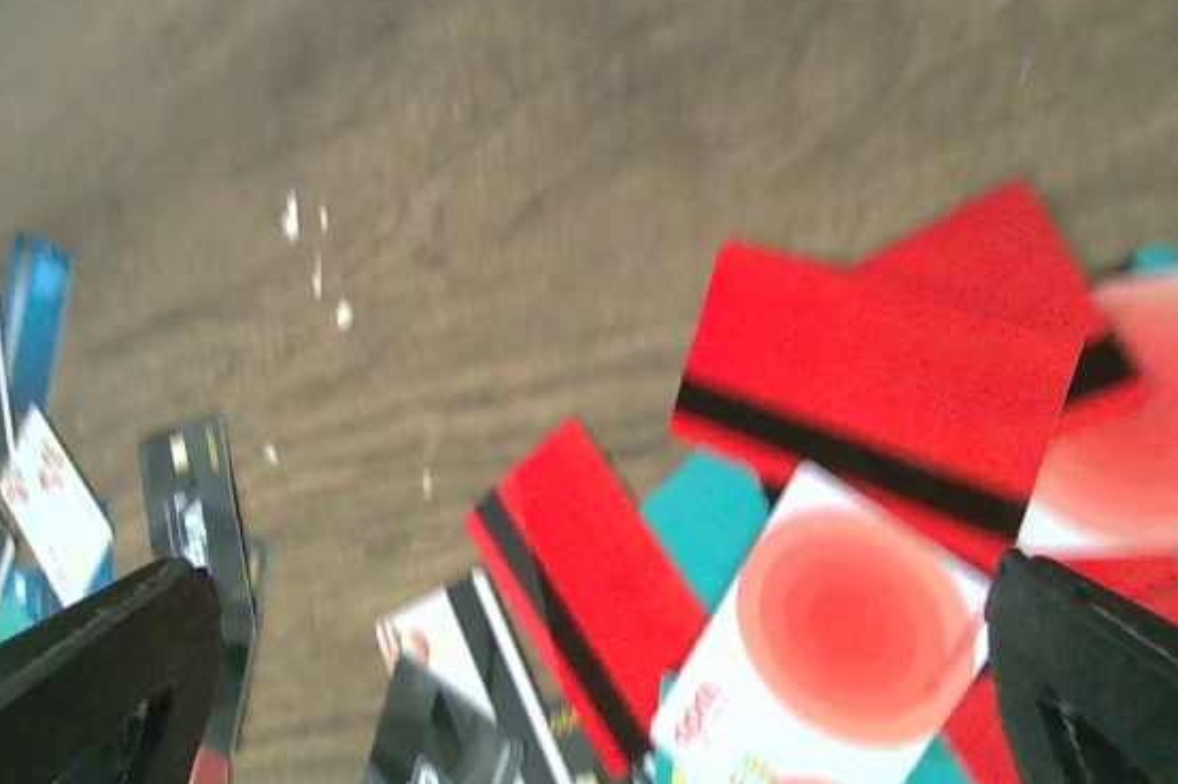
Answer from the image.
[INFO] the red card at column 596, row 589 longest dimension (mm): 74
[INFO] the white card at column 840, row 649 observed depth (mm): 194
